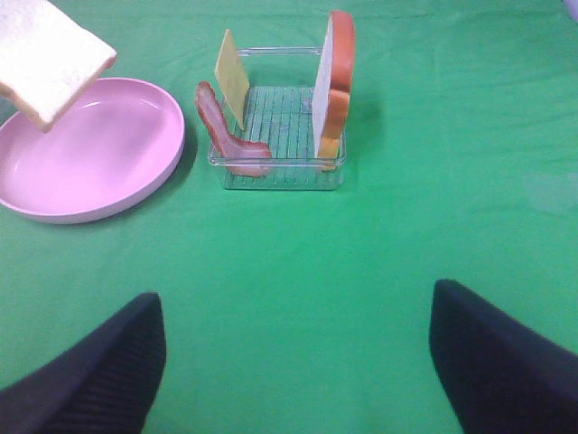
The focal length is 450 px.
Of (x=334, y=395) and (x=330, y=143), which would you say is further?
(x=330, y=143)

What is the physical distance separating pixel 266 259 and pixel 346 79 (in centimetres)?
17.5

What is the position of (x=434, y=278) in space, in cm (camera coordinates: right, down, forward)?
(12.5, 6.6, 39.0)

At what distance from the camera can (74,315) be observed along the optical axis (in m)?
0.385

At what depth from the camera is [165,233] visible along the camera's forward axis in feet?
1.424

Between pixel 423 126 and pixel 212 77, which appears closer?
pixel 423 126

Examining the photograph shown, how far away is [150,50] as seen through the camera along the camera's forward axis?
0.638 meters

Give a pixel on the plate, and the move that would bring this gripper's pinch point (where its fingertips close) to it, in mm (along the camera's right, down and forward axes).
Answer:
[91, 154], offset (-221, -91, 383)

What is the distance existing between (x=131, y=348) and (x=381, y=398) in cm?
27.7

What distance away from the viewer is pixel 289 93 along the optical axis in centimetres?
56.2

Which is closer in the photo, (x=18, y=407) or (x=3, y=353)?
(x=18, y=407)

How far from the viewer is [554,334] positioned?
35.4cm

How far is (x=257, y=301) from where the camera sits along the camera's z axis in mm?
384

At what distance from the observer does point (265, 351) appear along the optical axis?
35.6 cm

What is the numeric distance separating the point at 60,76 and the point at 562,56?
583mm

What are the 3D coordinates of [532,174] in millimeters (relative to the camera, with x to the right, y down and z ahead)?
(245, -26, 458)

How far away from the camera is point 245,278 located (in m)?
0.399

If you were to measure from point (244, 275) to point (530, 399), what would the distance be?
0.336m
